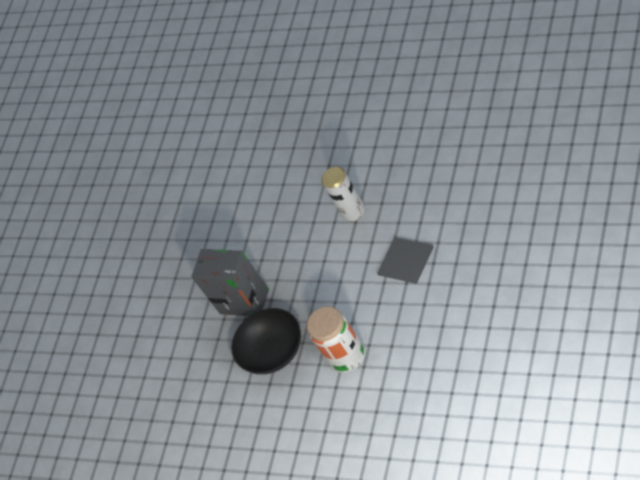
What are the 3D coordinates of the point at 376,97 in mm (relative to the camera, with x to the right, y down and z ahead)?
(124, -314, 3660)

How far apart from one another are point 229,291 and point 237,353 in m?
0.13

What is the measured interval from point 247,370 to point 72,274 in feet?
1.88

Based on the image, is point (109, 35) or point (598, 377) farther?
point (109, 35)

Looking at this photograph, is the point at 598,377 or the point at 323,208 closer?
the point at 598,377

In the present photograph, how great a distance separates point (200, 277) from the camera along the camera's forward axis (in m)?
3.36

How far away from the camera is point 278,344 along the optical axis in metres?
3.38

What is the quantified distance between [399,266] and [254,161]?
19.15 inches

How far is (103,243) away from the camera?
3.71 meters

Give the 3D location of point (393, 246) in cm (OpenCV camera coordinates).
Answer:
(15.1, 1.3, 341.4)

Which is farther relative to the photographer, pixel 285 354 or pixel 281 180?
pixel 281 180

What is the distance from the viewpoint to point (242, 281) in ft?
11.03

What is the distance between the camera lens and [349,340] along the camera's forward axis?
322.6 centimetres

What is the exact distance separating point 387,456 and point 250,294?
469 millimetres

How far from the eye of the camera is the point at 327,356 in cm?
324.5

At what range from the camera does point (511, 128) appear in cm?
348.3

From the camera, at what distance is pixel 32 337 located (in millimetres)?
3627

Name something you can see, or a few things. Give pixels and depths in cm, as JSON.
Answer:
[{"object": "tile", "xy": [405, 260], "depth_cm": 338.4}, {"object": "bowl", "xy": [266, 341], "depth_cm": 339.8}]
